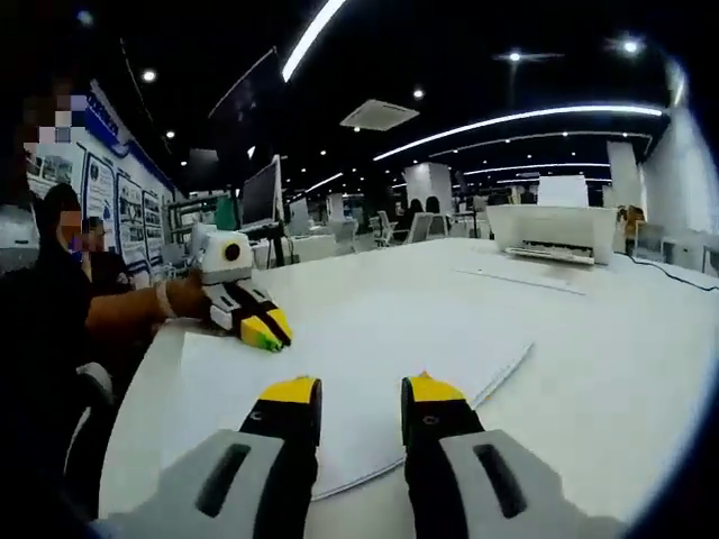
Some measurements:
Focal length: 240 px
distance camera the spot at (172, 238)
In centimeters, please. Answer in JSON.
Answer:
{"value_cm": 372.4}
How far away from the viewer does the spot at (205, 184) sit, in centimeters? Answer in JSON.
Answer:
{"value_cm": 138.4}
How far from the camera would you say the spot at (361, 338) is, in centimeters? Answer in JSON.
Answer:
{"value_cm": 24.0}
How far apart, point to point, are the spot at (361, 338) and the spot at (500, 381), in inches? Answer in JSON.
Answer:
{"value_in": 5.7}
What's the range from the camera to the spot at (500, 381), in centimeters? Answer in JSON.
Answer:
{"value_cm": 13.9}
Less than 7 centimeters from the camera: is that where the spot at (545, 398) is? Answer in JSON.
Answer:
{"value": false}
